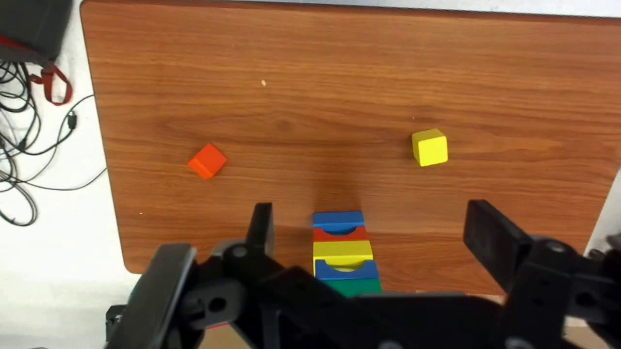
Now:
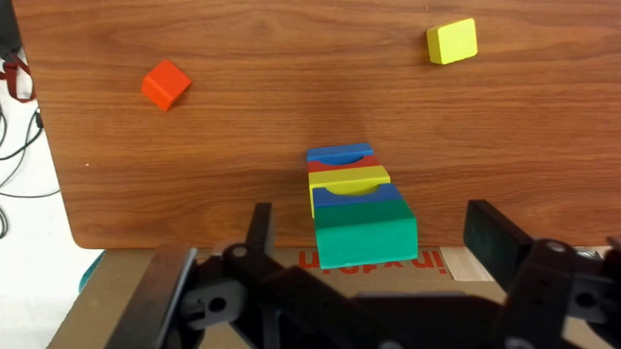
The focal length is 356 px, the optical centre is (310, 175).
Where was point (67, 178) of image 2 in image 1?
[123, 222]
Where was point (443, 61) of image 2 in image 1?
[421, 164]
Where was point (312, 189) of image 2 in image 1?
[315, 260]
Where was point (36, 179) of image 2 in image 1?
[64, 174]
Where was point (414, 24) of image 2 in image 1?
[402, 129]
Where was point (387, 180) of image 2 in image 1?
[370, 257]
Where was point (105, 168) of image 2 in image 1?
[154, 217]
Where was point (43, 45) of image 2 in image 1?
[115, 127]
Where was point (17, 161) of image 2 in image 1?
[49, 157]
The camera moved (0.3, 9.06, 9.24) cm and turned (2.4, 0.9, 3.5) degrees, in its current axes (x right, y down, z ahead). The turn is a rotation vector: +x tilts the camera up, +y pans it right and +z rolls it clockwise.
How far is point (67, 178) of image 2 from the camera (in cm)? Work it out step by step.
Same point in image 1: (123, 222)
Lens distortion: small
With the camera's turn undone = (123, 222) rotated by (-2.4, -0.9, -3.5) degrees = (118, 249)
Disparity in y = 249 - 178 = 71 px
Pixels from centre = 249 - 175 = 74 px
Depth = (focal length · move down - pixels from centre · move ahead) / disparity = (356 · 9.06 - 74 · 9.24) / 71 = (3225.36 - 683.76) / 71 = 2541.6 / 71 = 35.8 cm
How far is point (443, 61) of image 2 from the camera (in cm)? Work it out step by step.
Same point in image 1: (421, 164)
Lens distortion: small
With the camera's turn undone = (421, 164) rotated by (-2.4, -0.9, -3.5) degrees = (414, 172)
Disparity in y = 172 - 61 = 111 px
Pixels from centre = 172 - 175 = -3 px
Depth = (focal length · move down - pixels from centre · move ahead) / disparity = (356 · 9.06 - (-3) · 9.24) / 111 = (3225.36 - (-27.72)) / 111 = 3253.08 / 111 = 29.3 cm
